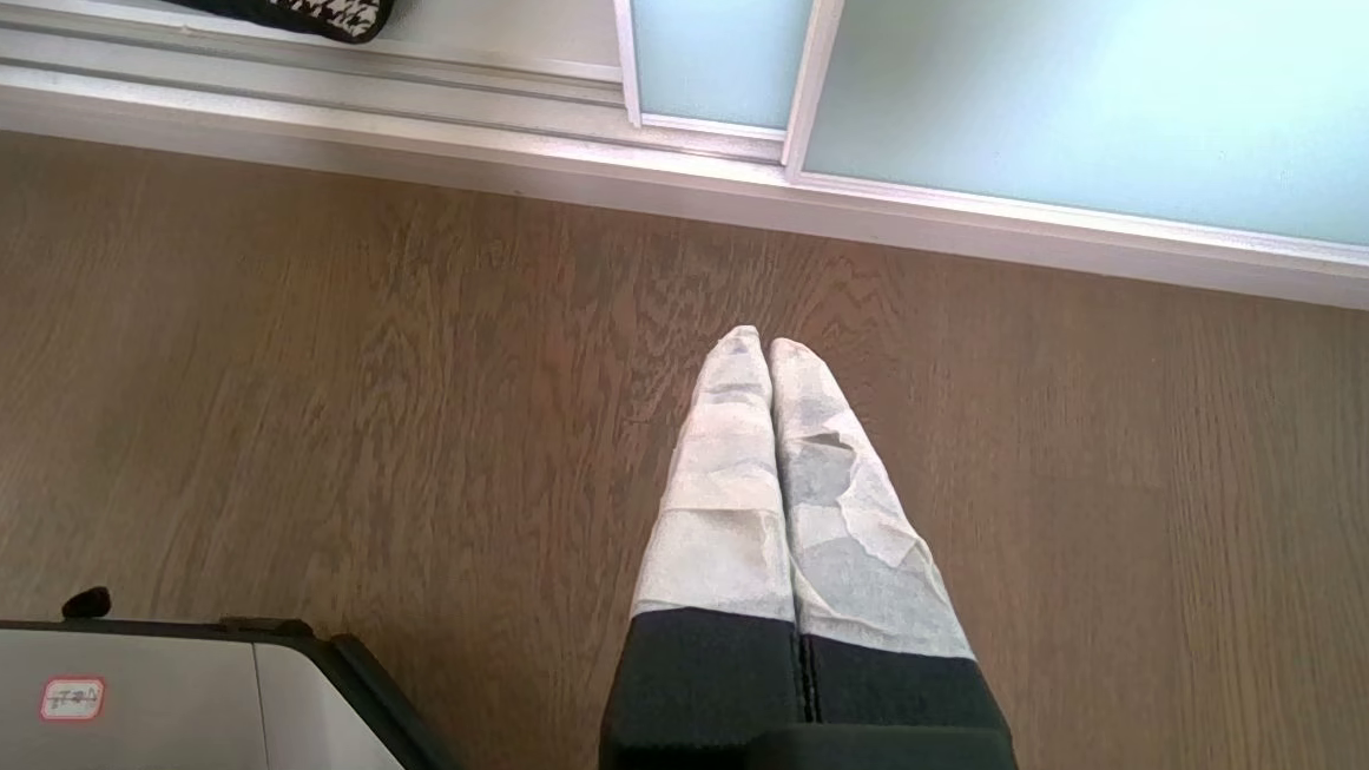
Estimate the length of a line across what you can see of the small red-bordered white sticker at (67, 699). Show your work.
Physical size: about 3.3 cm
Edge pixels: (41, 699), (103, 699)
Size in pixels = 103 - 41 = 62 px
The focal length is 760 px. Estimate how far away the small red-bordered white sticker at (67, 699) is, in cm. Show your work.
Depth = focal length * physical size / size in pixels = 760 * 3.3 / 62 = 40.5 cm
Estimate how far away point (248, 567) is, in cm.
68.9
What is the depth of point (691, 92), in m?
0.681
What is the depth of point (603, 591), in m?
0.692
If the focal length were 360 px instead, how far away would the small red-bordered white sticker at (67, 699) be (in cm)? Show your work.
Depth = focal length * physical size / size in pixels = 360 * 3.3 / 62 = 19.2 cm
